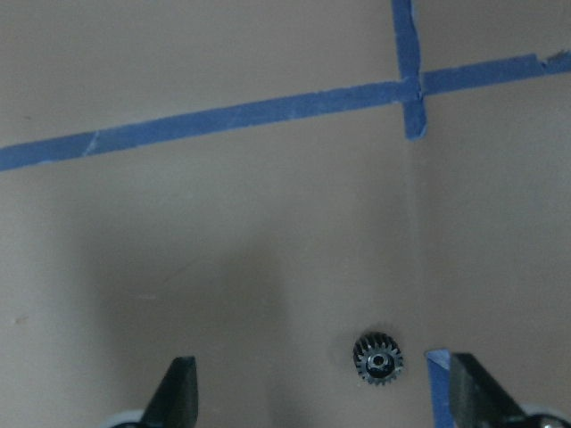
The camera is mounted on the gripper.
Please report the left/right offset of the smaller black gear from the gripper.
right: 3 centimeters
How far does the TCP still need to travel forward to reach the level of the smaller black gear?
3 centimeters
